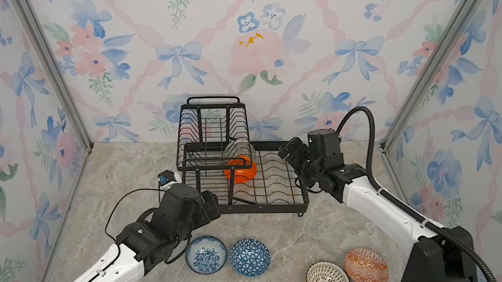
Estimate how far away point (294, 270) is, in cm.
91.3
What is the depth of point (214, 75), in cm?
103.3
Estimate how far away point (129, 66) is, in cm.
101.0
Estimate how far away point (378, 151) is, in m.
1.231
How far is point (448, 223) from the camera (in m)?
0.934
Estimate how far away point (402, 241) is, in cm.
51.7
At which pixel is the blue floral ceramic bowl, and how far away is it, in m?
(206, 254), 0.930 m
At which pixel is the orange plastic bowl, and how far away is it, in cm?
(242, 175), 108.6 cm
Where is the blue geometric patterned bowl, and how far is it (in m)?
(249, 257), 0.923 m
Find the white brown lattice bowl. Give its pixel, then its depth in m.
(327, 281), 0.875 m
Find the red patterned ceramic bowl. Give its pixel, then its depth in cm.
(365, 268), 90.2 cm
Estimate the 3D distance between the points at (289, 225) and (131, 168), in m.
0.596
